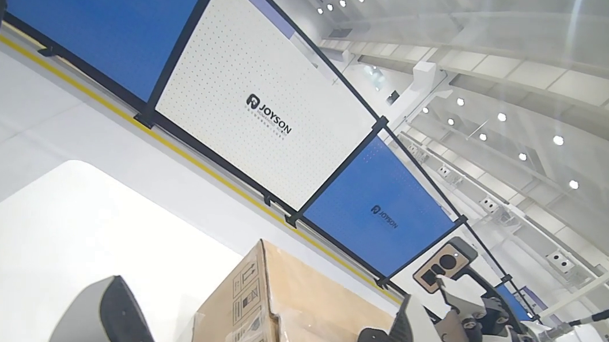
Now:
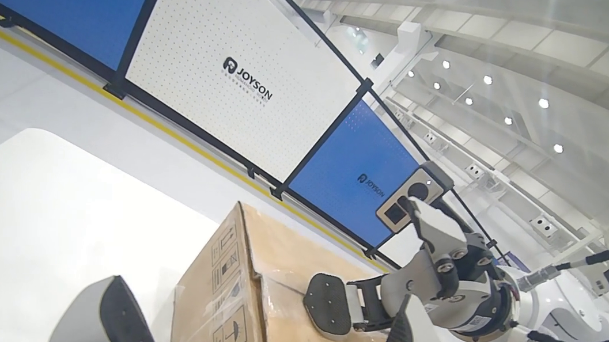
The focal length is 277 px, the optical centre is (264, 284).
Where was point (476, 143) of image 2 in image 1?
[490, 177]
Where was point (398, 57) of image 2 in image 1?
[414, 95]
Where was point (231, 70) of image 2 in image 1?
[253, 106]
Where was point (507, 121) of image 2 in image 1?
[522, 157]
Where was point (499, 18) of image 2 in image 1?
[514, 58]
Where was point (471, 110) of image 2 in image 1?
[485, 146]
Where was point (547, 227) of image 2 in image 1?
[563, 262]
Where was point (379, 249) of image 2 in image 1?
[391, 279]
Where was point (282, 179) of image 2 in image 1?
[296, 208]
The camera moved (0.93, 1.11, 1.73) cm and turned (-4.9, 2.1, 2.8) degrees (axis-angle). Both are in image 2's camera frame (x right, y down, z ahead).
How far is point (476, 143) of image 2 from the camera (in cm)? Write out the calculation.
Same point in image 1: (490, 177)
Lens distortion: too large to triangulate
Depth ≈ 535.0 cm
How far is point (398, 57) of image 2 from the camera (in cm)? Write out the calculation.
Same point in image 1: (414, 95)
Lens distortion: too large to triangulate
Depth ≈ 494.6 cm
